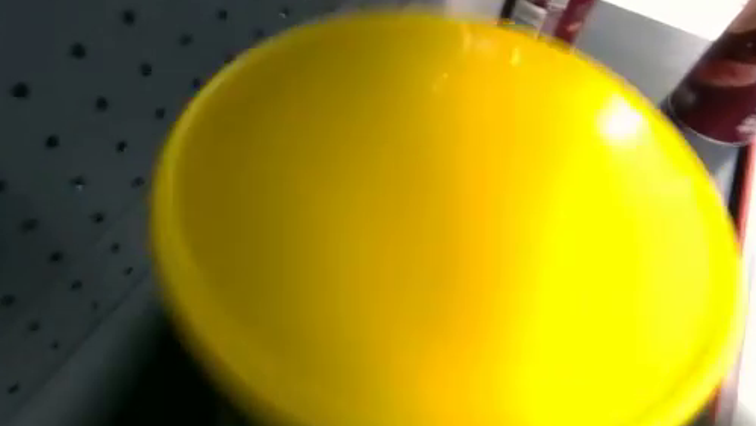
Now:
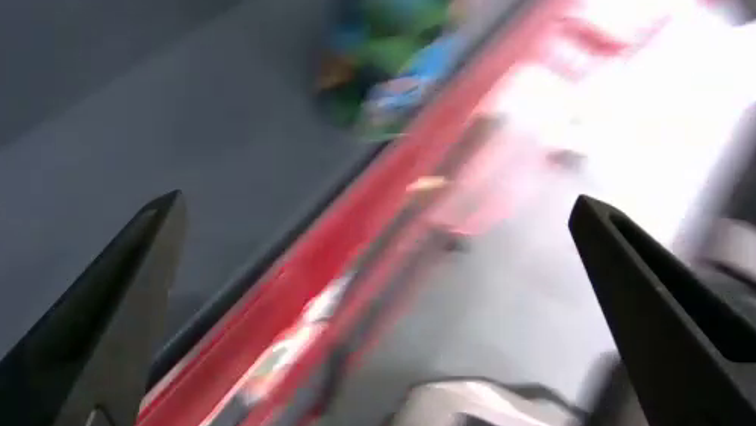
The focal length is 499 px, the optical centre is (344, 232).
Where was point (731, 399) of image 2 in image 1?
on the gripper
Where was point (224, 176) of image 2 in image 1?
out of view
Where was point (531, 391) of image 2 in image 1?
out of view
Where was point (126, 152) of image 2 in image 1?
out of view
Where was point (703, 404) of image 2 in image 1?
on the gripper
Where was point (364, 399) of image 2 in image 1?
out of view
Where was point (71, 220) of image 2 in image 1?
out of view
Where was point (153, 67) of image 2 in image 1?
out of view
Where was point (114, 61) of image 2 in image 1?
out of view
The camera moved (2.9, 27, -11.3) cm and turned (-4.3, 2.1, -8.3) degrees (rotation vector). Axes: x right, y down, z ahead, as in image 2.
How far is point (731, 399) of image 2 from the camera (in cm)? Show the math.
In image 1: it moves with the camera, so can't triangulate
Estimated depth ~ 7.7 cm
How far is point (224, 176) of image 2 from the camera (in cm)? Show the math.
In image 1: out of view, so can't triangulate
Estimated depth ~ 26.8 cm
